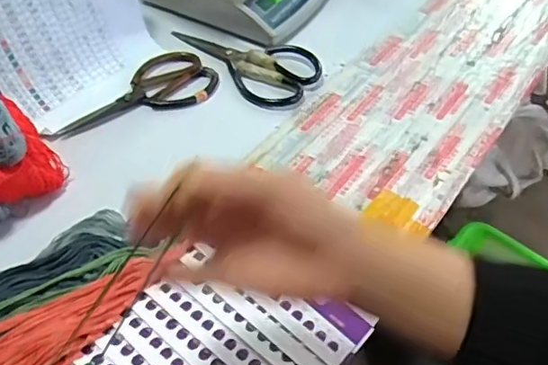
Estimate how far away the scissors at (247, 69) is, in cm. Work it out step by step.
Edge pixels: (177, 39), (315, 56)
Actual span parallel to the image plane ~ 18.2 cm
Span in pixels = sqrt((315 - 177)**2 + (56 - 39)**2) = 139 px
Focal length ~ 520 px
Distance from the camera = focal length * actual span / span in pixels = 520 * 18.2 / 139 = 68.1 cm
